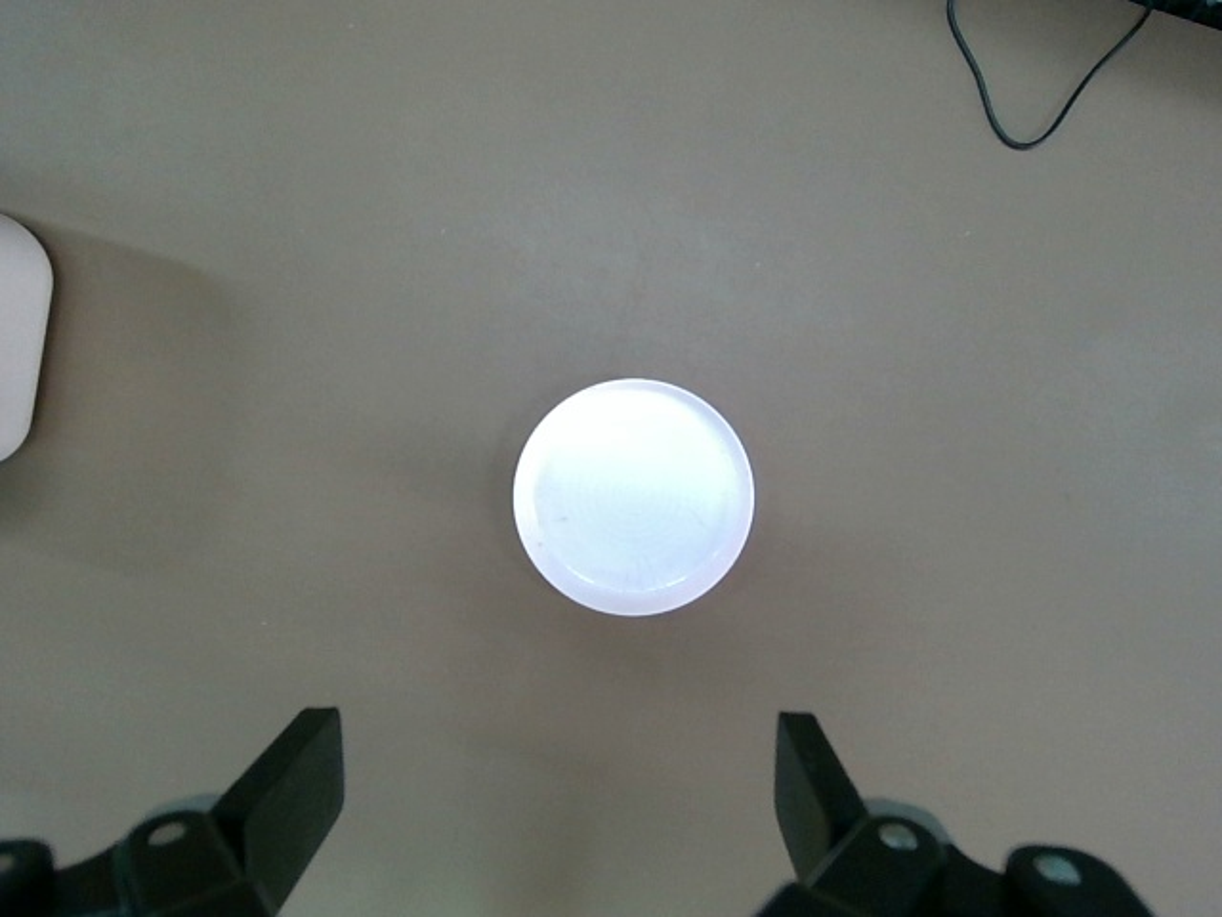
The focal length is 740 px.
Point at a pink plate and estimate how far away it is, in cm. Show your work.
Pixel: (631, 493)
Edge pixels: (514, 497), (755, 497)
Size in the image = 755 − 514 = 241 px
Physical size ≈ 18.7 cm
Distance from the camera = focal length × physical size ÷ size in the image = 740 × 18.7 ÷ 241 = 57.4 cm
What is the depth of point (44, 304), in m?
0.565
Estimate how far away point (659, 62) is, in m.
0.551
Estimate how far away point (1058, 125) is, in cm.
55.1
